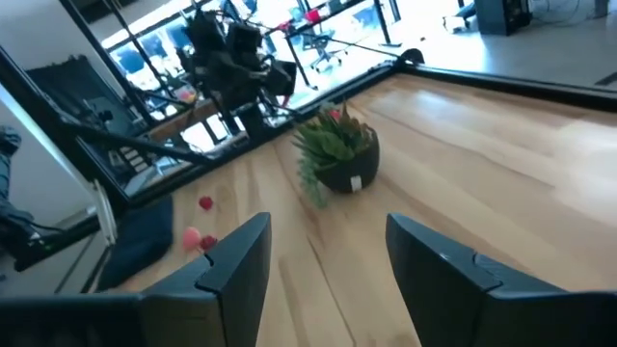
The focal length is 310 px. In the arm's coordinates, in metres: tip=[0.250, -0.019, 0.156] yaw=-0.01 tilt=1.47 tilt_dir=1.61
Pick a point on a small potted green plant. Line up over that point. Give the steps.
Small potted green plant: pixel (337, 153)
Spot straight below the gripper: below the image
Error right in the image ≈ -0.013 m
Error up in the image ≈ 0.255 m
Image right, in the arm's axes = (cos(yaw), sin(yaw)) = (cos(-0.01), sin(-0.01)) = (1.000, -0.010)
Image up, in the arm's axes = (-sin(yaw), cos(yaw)) = (0.010, 1.000)
Move = error right × image right + error up × image up = -0.013 × (1.000, -0.010) + 0.255 × (0.010, 1.000) = (-0.010, 0.255) m
Goal = tip + move = (0.250, -0.019) + (-0.010, 0.255) = (0.240, 0.236) m
Length of the move = √((-0.010)² + 0.255²) = 0.255 m
Lined up before the move (within 0.02 m)? 0.255 ≥ 0.02, so no
